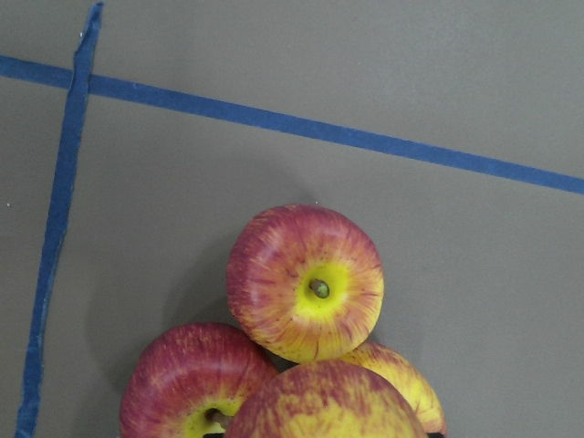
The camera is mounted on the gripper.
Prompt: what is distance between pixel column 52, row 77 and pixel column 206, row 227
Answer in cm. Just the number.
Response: 10

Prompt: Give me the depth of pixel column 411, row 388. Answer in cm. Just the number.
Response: 19

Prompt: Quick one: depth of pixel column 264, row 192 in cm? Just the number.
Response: 22

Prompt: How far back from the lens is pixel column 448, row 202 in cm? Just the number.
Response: 24

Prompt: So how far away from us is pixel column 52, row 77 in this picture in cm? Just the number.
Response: 20

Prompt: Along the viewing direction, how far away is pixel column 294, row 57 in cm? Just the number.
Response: 22

